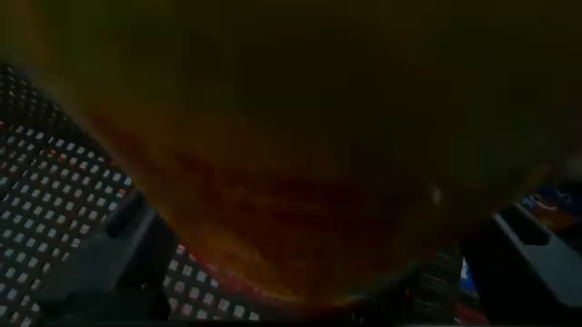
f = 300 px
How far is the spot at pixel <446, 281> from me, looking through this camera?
Close to 13.2 cm.
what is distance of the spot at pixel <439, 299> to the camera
The camera is 13.0 cm from the spot at pixel <439, 299>.
